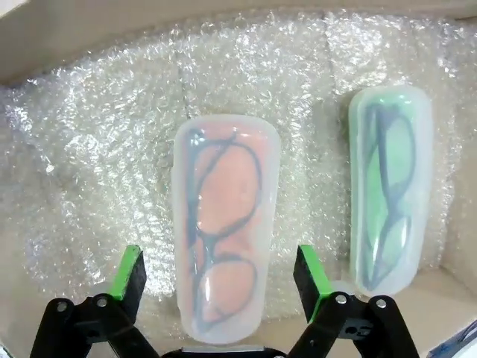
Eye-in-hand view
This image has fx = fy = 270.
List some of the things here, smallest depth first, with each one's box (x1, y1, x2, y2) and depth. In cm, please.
- cardboard box: [0, 0, 477, 358]; 8.4 cm
- clear bubble wrap: [0, 10, 477, 357]; 16.0 cm
- black eyeglasses: [186, 129, 262, 333]; 16.9 cm
- black eyeglasses: [361, 104, 416, 291]; 17.2 cm
- orange cloth: [183, 122, 268, 322]; 17.8 cm

